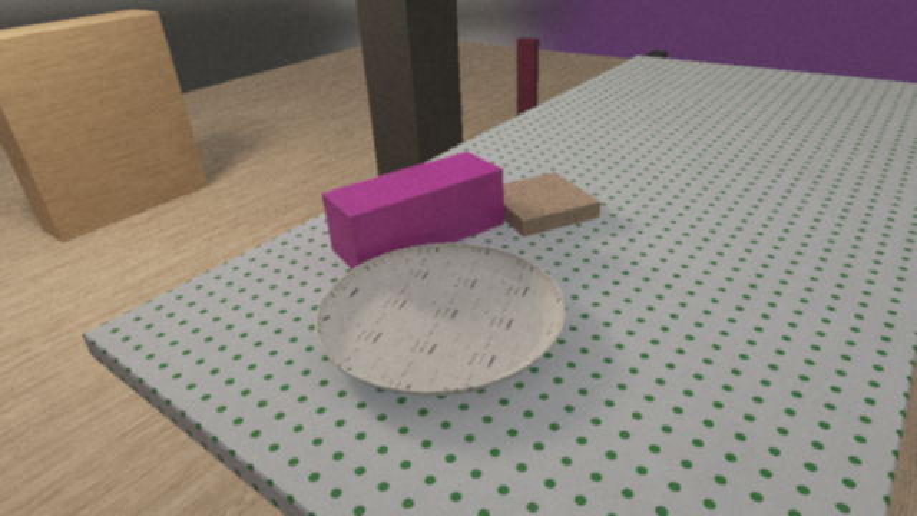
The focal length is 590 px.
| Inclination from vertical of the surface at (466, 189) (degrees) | 1° |
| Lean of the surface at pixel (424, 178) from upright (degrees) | 90° |
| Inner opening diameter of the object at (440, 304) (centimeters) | 22 cm |
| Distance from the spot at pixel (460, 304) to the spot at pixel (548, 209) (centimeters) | 19 cm |
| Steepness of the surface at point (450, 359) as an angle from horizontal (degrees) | 0° |
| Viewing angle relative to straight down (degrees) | 59° |
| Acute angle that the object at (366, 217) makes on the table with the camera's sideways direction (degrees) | 34° |
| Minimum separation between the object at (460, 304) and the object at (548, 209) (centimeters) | 7 cm |
